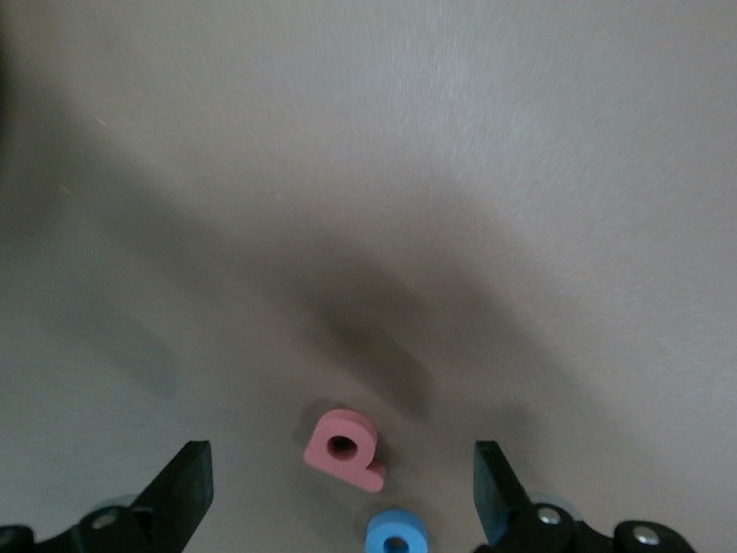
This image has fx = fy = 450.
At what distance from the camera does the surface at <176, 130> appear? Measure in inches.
6.1 in.

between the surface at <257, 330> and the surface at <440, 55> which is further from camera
The surface at <257, 330>.

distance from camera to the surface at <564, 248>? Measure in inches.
6.0 in.

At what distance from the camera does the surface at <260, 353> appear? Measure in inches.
6.8 in.

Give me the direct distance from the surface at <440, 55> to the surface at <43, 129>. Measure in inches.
5.6 in.

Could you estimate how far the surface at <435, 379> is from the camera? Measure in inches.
6.6 in.

